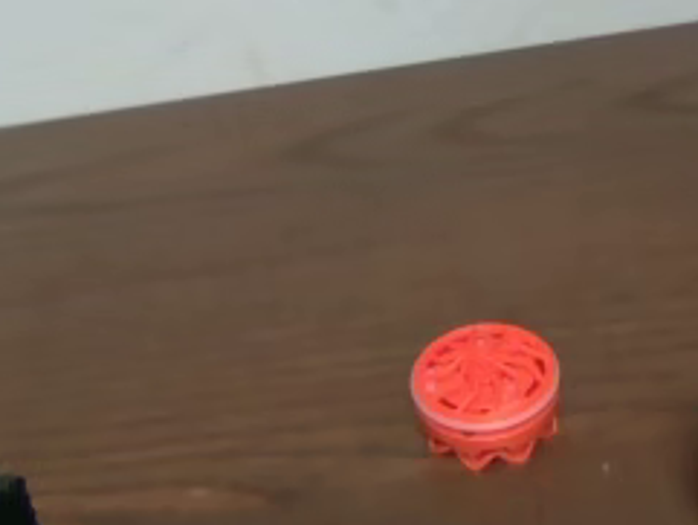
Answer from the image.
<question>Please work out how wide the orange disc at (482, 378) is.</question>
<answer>The orange disc at (482, 378): about 1.9 inches.</answer>
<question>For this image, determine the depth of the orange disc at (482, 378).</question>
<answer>Its depth is about 12.7 inches.</answer>
